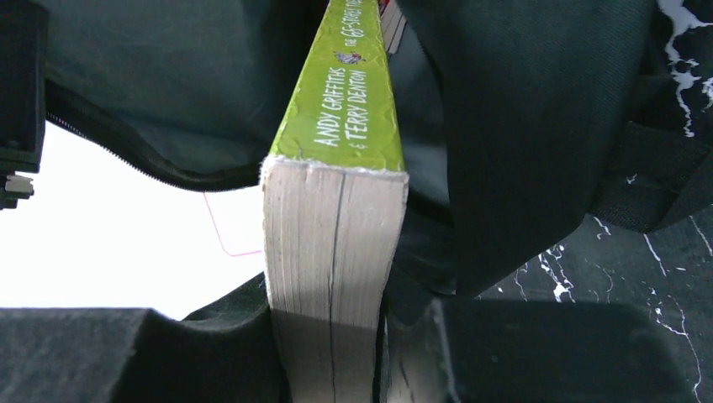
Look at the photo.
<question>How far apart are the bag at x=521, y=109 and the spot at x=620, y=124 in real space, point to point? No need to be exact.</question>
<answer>7 centimetres</answer>
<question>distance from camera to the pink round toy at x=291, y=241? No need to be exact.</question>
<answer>Not in this picture</answer>
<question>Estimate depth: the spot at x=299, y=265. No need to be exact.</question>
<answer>7 centimetres</answer>
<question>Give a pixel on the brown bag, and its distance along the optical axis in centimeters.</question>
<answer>Not in this picture</answer>
